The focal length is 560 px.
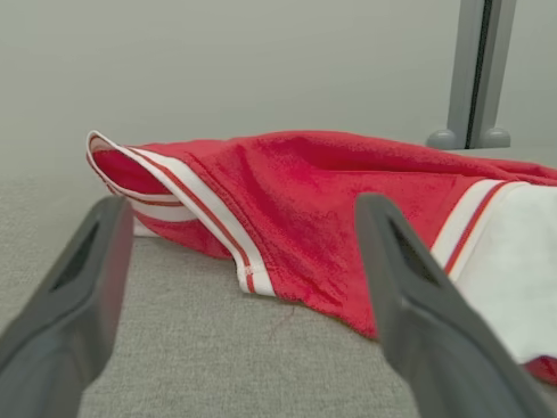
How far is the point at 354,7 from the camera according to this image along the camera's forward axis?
67.8cm

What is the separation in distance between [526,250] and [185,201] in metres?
0.162

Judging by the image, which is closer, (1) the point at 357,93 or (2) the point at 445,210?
(2) the point at 445,210

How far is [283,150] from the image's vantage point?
290mm

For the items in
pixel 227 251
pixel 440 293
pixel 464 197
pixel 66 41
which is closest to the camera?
pixel 440 293

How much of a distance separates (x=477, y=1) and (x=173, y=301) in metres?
0.578

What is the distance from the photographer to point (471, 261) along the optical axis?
0.849ft

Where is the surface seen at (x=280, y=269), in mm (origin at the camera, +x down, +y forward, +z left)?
(31, 289, -1)

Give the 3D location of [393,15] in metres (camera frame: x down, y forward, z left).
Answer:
(-0.240, 0.684, -0.143)

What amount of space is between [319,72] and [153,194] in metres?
0.465

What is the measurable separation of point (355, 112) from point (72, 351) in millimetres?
708

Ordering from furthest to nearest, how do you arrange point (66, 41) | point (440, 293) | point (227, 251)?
point (66, 41) → point (227, 251) → point (440, 293)

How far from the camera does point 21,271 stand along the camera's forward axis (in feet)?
1.081

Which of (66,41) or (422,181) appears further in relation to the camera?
(66,41)

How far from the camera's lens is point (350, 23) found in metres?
0.687

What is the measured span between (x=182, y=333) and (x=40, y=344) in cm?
20.8

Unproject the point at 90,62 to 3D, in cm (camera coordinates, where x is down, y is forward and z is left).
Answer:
(-19.0, 70.4, 24.3)

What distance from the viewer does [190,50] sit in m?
0.700

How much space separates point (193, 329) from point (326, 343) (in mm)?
65

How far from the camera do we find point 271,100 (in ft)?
2.426

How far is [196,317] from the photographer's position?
0.926ft

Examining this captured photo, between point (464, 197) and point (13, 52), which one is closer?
point (464, 197)

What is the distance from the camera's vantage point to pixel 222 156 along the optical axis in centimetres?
28.2
